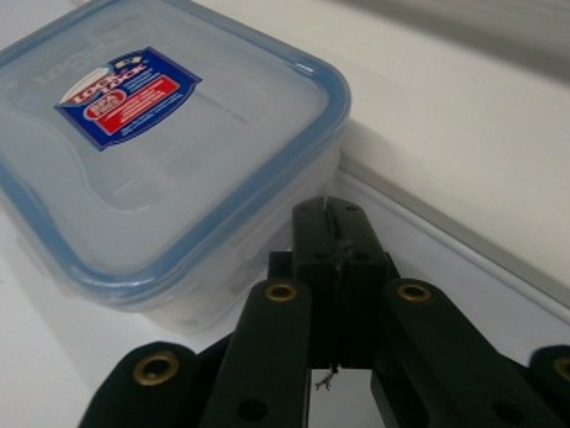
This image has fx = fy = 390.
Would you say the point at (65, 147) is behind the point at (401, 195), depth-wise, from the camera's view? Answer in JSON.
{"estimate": false}

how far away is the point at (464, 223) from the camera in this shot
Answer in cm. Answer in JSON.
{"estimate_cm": 12.3}

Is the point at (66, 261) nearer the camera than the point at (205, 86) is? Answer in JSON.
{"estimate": true}

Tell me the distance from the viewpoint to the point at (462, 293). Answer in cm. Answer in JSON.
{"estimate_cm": 12.3}

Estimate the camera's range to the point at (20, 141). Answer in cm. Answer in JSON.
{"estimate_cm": 11.5}

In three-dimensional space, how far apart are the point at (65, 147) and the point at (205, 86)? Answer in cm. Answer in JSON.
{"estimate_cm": 4.5}

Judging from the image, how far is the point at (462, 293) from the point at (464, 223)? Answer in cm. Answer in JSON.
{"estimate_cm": 2.2}

